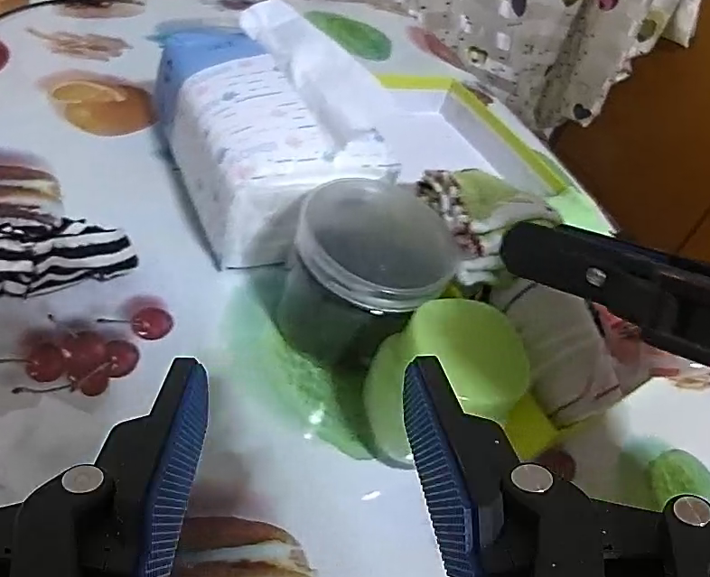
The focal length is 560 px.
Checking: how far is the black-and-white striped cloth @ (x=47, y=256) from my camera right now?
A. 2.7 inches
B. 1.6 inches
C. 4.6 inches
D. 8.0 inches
D. 8.0 inches
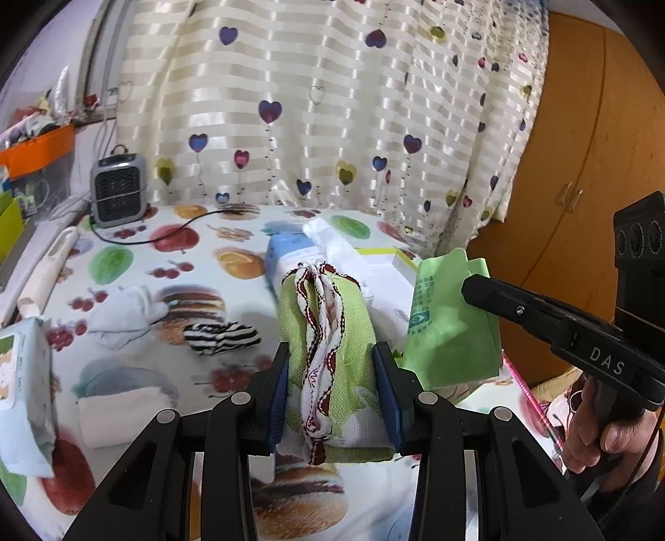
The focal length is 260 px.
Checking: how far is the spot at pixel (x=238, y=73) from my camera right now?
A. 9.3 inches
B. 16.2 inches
B. 16.2 inches
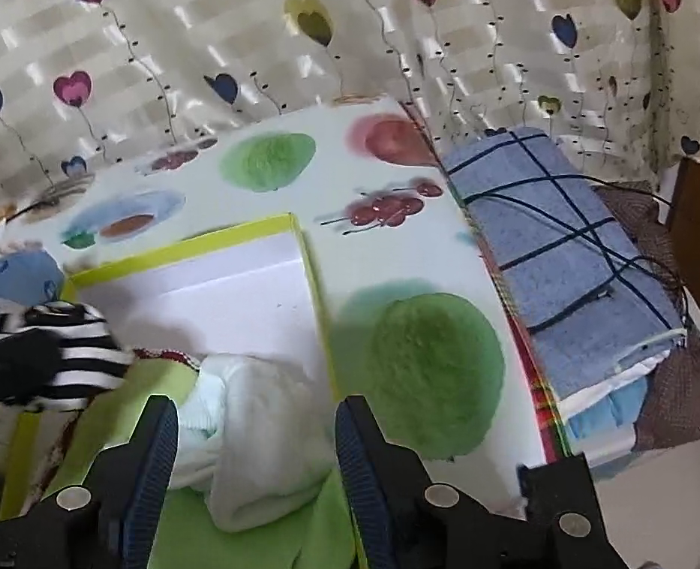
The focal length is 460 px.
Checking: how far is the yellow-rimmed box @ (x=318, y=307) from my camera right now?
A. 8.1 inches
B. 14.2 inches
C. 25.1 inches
A. 8.1 inches
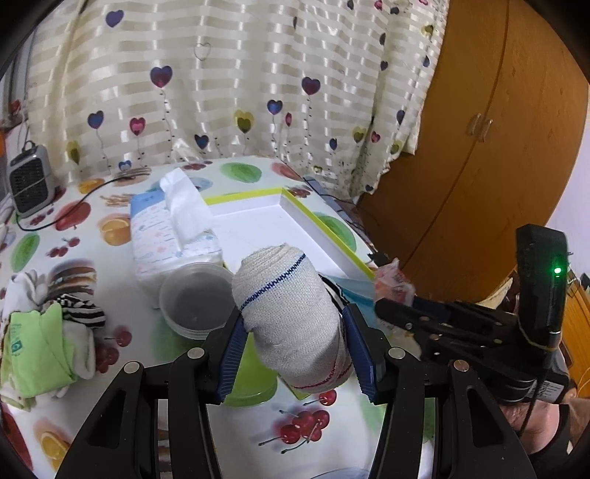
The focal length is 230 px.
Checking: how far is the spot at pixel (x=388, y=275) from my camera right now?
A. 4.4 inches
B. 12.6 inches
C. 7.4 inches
C. 7.4 inches
